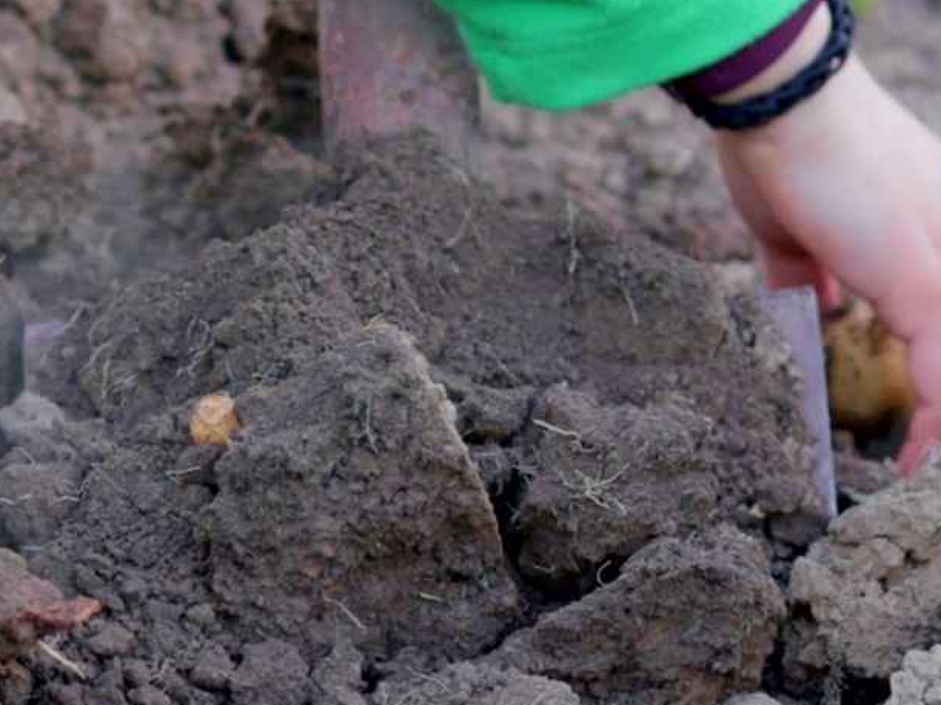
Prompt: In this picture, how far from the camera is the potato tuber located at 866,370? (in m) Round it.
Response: around 0.84 meters

